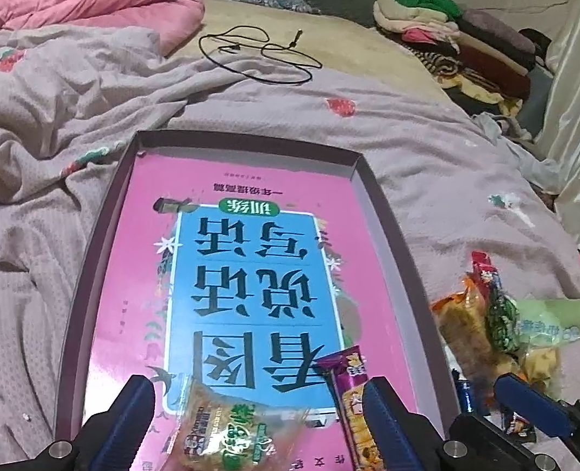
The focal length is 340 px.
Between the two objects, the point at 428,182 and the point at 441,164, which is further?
the point at 441,164

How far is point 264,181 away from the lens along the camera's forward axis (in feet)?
1.014

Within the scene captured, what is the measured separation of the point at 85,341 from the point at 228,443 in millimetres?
105

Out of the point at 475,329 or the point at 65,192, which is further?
the point at 65,192

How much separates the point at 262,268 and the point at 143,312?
0.089m

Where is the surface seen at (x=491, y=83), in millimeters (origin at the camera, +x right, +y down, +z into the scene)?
(1099, -876, 1459)

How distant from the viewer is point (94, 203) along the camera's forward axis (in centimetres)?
23.6

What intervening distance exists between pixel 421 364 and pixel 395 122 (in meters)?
0.417

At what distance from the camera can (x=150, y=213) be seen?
0.822ft

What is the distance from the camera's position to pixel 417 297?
0.233 m

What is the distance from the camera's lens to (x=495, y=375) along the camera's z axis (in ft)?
0.666

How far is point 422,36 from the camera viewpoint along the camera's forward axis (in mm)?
1361

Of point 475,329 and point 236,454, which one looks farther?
point 475,329

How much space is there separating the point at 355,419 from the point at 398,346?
7.8 centimetres

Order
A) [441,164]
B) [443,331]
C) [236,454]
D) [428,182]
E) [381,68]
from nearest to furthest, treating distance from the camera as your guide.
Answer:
[236,454]
[443,331]
[428,182]
[441,164]
[381,68]

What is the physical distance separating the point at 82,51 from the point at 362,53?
84.2 centimetres

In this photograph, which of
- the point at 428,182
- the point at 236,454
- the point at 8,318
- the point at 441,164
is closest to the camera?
the point at 236,454

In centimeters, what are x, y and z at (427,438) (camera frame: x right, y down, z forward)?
(3.9, 5.3, 7.4)

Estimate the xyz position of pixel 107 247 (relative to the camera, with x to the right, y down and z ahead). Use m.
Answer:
(-0.128, 0.005, 0.212)

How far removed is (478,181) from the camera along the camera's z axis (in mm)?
456

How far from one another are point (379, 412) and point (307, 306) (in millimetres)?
136

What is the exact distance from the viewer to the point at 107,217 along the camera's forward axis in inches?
8.56

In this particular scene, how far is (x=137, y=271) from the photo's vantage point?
0.213 meters
